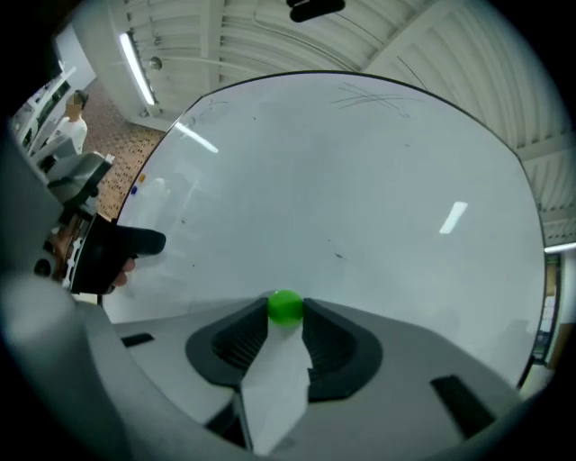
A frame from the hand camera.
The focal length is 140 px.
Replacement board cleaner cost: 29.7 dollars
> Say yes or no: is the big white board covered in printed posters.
No, there are no posters covering the board.
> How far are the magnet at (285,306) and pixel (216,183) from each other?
6.7 inches
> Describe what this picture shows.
A fisheye view shows a gripper holding a small green object in front of a large whiteboard, in a room with a white ribbed ceiling and a person off to the left.
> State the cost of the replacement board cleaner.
The replacement board cleaner costs 29.7 dollars.
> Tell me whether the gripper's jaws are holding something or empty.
The jaws are closed around a small green object.
